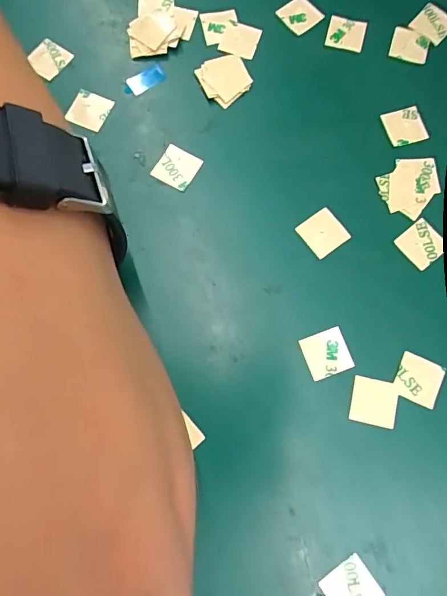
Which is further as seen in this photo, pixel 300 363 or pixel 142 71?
pixel 142 71

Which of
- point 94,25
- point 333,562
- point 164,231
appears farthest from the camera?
point 94,25

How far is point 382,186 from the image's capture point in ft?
0.558

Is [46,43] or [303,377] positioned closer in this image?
[303,377]

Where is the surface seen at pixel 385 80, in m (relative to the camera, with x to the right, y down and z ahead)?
(0.067, -0.090, 0.183)

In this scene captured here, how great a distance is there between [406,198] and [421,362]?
0.205 ft

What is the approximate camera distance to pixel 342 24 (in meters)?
0.187

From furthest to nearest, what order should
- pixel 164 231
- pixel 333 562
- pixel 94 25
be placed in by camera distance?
pixel 94 25 → pixel 164 231 → pixel 333 562

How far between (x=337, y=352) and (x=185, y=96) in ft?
0.387

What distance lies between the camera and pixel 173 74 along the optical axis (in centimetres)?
18.3

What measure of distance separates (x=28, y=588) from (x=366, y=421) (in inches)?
4.57

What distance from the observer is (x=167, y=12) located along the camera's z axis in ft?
0.614

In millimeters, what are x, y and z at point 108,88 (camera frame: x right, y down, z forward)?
(-47, -85, 179)

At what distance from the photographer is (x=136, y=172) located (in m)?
0.171

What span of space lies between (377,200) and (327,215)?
0.070 ft

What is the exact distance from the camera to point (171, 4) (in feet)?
0.618

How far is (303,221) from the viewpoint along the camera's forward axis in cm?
16.7

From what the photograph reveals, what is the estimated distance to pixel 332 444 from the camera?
15.1 cm

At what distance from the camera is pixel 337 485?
148 mm

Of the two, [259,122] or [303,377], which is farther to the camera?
[259,122]

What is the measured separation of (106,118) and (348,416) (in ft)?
0.480

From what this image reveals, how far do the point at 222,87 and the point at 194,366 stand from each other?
11.2 cm

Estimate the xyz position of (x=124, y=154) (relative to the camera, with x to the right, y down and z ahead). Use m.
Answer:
(-0.039, -0.056, 0.172)
